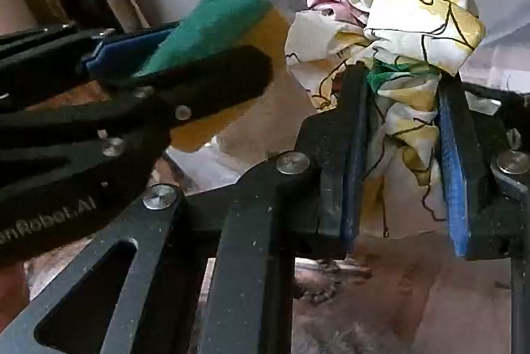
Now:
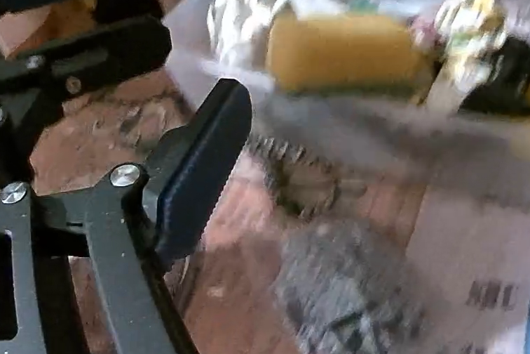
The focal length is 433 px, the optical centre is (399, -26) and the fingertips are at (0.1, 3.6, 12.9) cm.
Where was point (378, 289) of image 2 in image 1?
out of view
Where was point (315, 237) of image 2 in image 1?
[314, 329]
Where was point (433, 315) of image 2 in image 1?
out of view
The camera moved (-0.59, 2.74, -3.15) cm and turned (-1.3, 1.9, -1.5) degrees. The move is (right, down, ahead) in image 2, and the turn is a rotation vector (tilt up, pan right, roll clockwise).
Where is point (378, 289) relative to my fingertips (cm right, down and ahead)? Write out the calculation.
Match in image 1: out of view, so can't triangulate
Depth by eye ≈ 14.1 cm
Right of the camera ≈ -0.8 cm
Down from the camera ≈ 12.7 cm
From the fingertips = (right, down, depth) - fingertips = (-0.8, 12.7, 14.1) - (0.1, 3.6, 12.9) = (-0.9, 9.1, 1.2) cm
Would the fingertips close on that exact spot? no
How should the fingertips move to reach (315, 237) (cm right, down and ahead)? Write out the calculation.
Match in image 1: (314, 329)
Lens distortion: too large to triangulate
Depth by eye ≈ 16.6 cm
Right of the camera ≈ -3.8 cm
Down from the camera ≈ 11.8 cm
From the fingertips = (right, down, depth) - fingertips = (-3.8, 11.8, 16.6) - (0.1, 3.6, 12.9) = (-3.9, 8.2, 3.7) cm
Would the fingertips close on that exact spot? no
